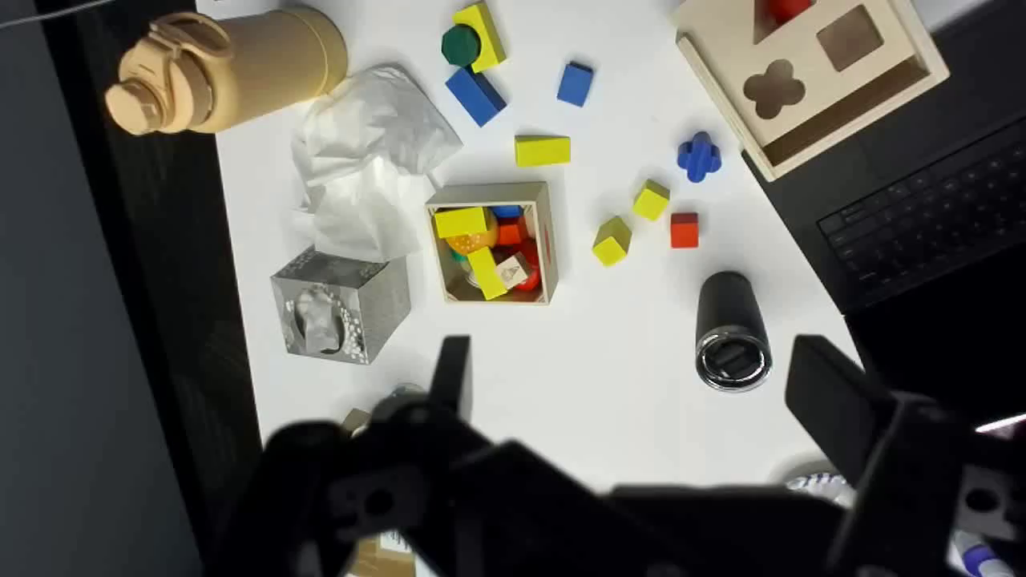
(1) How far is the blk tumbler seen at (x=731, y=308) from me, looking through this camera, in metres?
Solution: Somewhere near 0.592m.
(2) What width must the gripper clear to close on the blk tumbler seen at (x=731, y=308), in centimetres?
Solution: Roughly 6.4cm.
